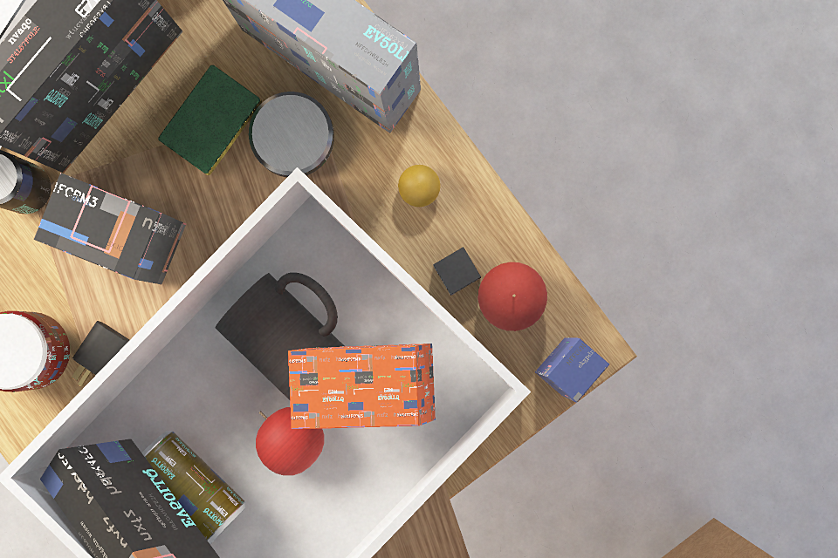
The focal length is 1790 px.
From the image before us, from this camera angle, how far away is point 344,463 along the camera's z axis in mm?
1814

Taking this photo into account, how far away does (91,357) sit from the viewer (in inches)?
70.50

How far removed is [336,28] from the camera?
5.049 ft

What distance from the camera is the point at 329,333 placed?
175.7 cm

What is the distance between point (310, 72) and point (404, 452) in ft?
1.29

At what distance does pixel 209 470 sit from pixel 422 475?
0.22 meters

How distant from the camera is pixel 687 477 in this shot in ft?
8.61

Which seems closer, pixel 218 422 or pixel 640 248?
pixel 218 422

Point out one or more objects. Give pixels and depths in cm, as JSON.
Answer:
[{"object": "box", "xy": [572, 368], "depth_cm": 161.3}, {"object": "block", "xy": [456, 271], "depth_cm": 178.7}]

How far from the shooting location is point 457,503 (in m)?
2.63

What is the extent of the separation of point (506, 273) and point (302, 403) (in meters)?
0.25

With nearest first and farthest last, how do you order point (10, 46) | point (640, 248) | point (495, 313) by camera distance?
point (10, 46), point (495, 313), point (640, 248)

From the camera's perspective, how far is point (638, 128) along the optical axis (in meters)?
2.64

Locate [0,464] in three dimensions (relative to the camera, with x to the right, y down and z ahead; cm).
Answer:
(-61.8, 27.4, 263.8)

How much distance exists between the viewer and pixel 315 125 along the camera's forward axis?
1.79m

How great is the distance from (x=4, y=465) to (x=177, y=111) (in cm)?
101.3

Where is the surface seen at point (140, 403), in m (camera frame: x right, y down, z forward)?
(-0.283, 0.127, 1.819)

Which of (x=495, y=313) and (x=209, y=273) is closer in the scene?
(x=209, y=273)
